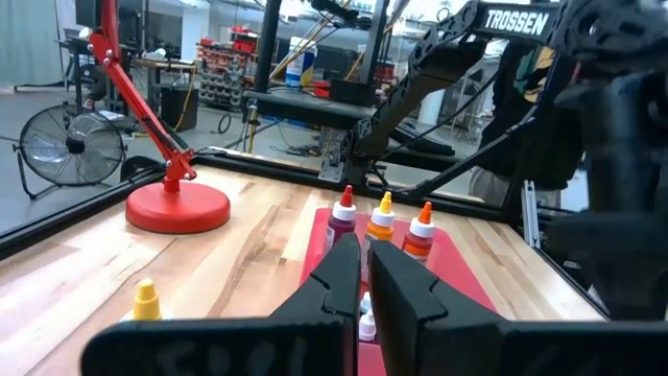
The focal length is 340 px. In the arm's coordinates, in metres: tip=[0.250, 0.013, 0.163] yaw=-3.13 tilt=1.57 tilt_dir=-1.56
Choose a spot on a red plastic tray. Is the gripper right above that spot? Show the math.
Red plastic tray: pixel (442, 260)
Spot straight below the gripper: below the picture
Error right in the picture ≈ 0.187 m
Error up in the picture ≈ 0.360 m
Picture right, in the arm's axes = (cos(yaw), sin(yaw)) = (cos(-3.13), sin(-3.13)) = (-1.000, -0.012)
Picture up, in the arm's axes = (-sin(yaw), cos(yaw)) = (0.012, -1.000)
Move = error right * picture right + error up * picture up = 0.187 * (-1.000, -0.012) + 0.360 * (0.012, -1.000) = (-0.183, -0.362) m
New position = tip + move = (0.250, 0.013) + (-0.183, -0.362) = (0.067, -0.349) m
Distance to move = sqrt((-0.183)^2 + (-0.362)^2) = 0.406 m
Lined up (within 0.02 m)? 0.406 >= 0.02, so no
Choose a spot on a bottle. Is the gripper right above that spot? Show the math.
Bottle: pixel (341, 218)
Spot straight below the gripper: below the picture
Error right in the picture ≈ 0.016 m
Error up in the picture ≈ 0.300 m
Picture right, in the arm's axes = (cos(yaw), sin(yaw)) = (cos(-3.13), sin(-3.13)) = (-1.000, -0.012)
Picture up, in the arm's axes = (-sin(yaw), cos(yaw)) = (0.012, -1.000)
Move = error right * picture right + error up * picture up = 0.016 * (-1.000, -0.012) + 0.300 * (0.012, -1.000) = (-0.012, -0.300) m
New position = tip + move = (0.250, 0.013) + (-0.012, -0.300) = (0.238, -0.287) m
Distance to move = sqrt((-0.012)^2 + (-0.300)^2) = 0.300 m
Lined up (within 0.02 m)? 0.300 >= 0.02, so no
